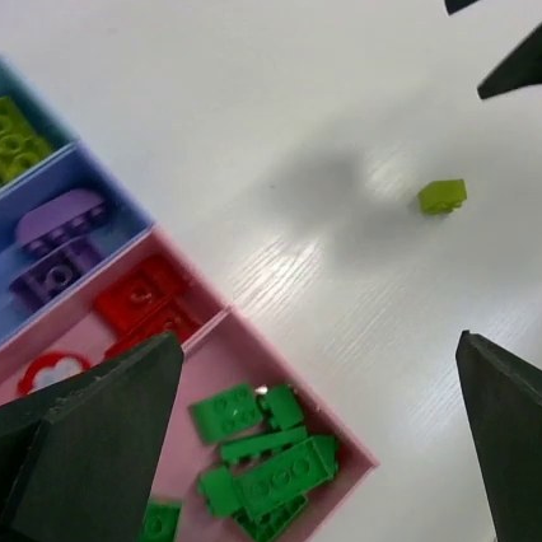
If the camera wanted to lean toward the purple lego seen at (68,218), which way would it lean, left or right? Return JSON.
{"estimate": "left"}
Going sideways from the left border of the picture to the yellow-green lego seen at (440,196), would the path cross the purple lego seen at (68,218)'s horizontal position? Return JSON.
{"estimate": "yes"}
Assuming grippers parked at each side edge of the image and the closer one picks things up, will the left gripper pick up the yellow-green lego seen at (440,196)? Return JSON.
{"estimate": "no"}
